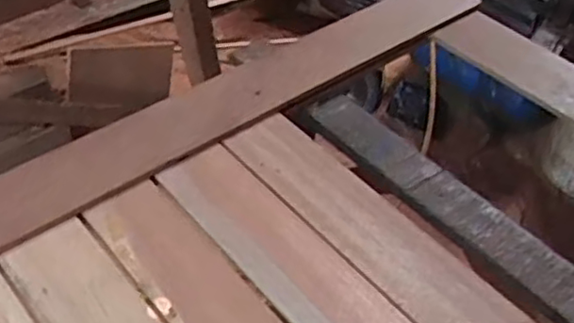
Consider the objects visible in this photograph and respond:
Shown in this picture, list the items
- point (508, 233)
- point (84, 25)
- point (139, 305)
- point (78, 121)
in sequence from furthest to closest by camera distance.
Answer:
point (84, 25)
point (78, 121)
point (508, 233)
point (139, 305)

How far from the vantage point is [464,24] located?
43.97 inches

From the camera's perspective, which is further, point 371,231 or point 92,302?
point 371,231

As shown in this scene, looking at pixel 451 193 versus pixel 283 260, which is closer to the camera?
pixel 283 260

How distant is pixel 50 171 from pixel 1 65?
0.838m

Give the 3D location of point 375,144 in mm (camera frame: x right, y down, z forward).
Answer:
(135, -26, 1013)

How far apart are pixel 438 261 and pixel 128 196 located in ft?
1.364

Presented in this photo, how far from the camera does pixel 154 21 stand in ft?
6.864

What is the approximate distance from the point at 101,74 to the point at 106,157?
2.864 feet

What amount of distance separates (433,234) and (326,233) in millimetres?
143

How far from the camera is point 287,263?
83.1 cm

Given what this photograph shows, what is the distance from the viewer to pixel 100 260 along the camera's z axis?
835 millimetres

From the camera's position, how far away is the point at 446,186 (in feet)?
3.055

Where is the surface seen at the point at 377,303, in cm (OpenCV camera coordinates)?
(10.9, 17.1, 79.4)

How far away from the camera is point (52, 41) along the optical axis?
6.536 ft

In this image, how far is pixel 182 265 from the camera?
2.693 feet

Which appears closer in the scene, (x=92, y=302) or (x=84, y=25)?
(x=92, y=302)

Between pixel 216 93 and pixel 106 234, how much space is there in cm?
33.5

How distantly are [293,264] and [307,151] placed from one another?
214 mm

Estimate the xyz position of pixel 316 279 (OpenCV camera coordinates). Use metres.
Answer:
(0.036, 0.145, 0.819)

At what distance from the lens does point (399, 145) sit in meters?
1.015

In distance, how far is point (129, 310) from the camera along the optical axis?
0.777 m

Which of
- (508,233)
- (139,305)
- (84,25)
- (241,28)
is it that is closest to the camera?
(139,305)
